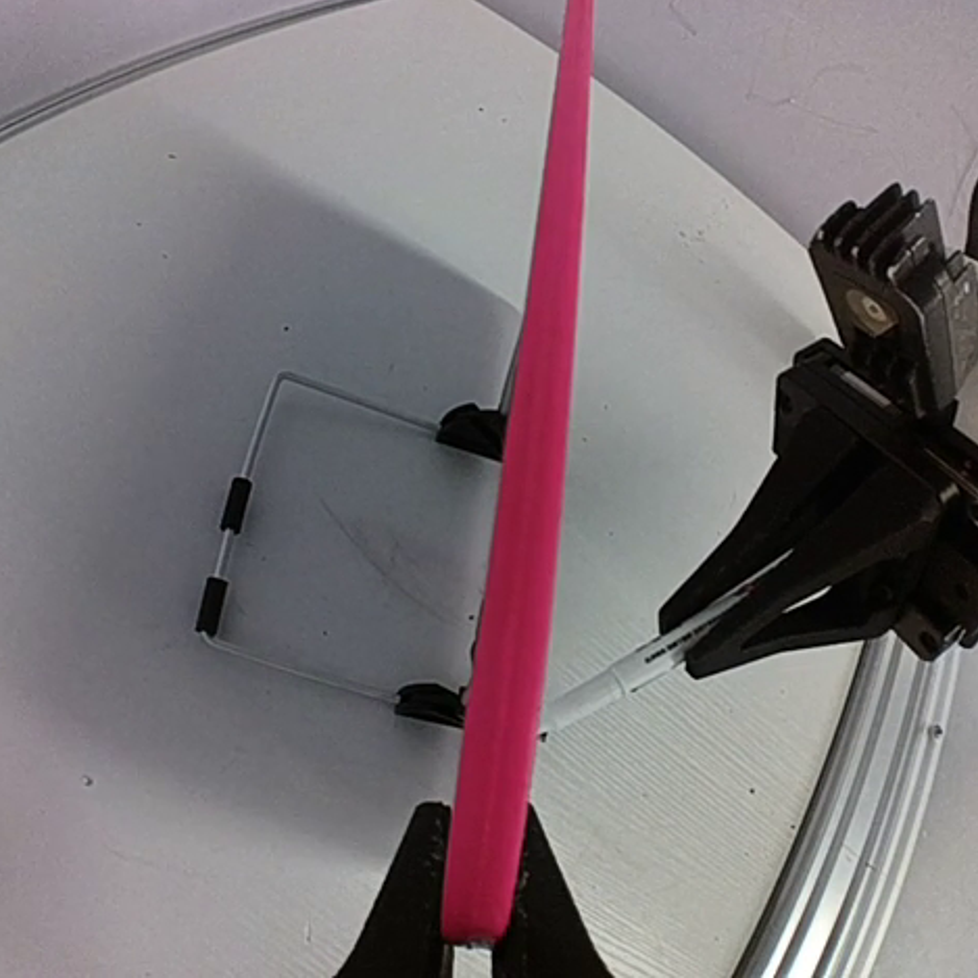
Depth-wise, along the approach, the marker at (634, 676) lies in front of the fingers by 3 in.
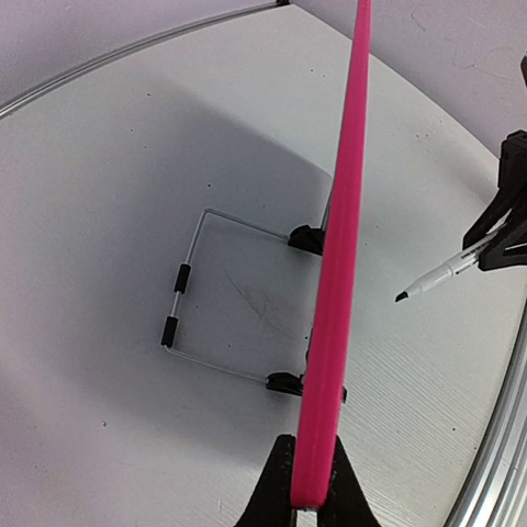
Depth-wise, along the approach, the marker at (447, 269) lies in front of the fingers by 4 in.
